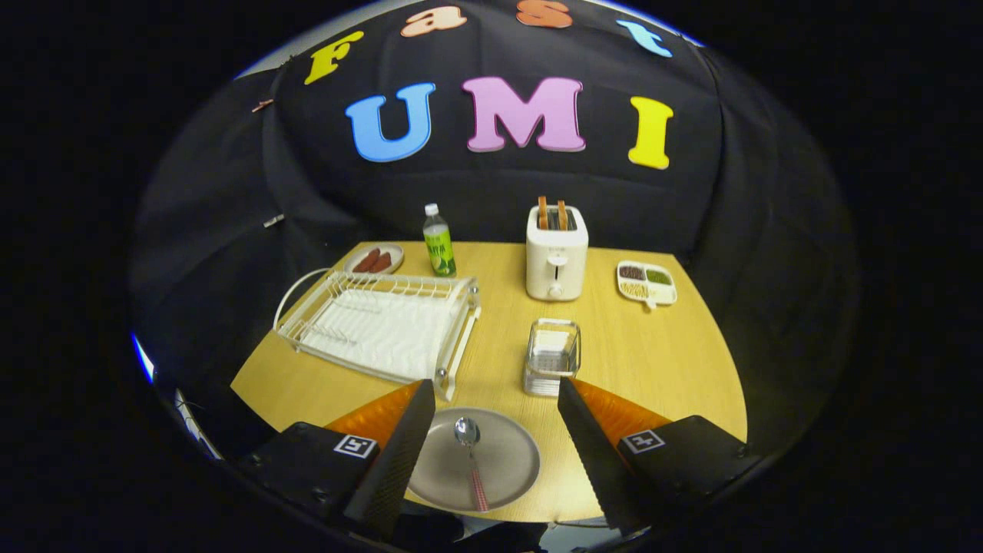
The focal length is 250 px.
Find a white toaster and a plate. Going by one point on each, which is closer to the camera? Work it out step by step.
White toaster: at (554, 246), depth: about 45.5 cm
Plate: at (507, 450), depth: about 27.4 cm
Depths: 27.4 < 45.5
Closer: plate
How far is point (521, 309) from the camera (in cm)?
52.6
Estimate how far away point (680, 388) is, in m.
0.32
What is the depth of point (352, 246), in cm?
92.3
